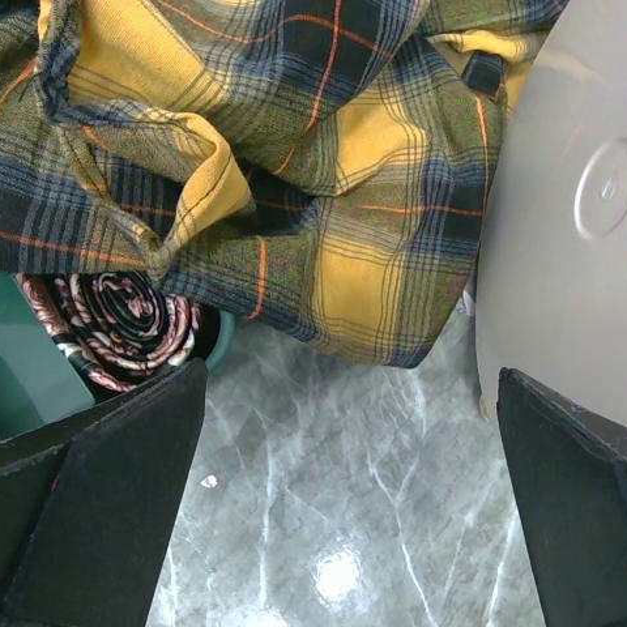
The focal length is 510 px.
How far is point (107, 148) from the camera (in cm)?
16.5
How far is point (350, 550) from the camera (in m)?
0.274
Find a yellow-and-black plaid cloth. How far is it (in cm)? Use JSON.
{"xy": [286, 157], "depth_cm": 20.6}
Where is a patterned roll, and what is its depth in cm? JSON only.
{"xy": [120, 332], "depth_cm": 22.5}
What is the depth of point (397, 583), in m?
0.277
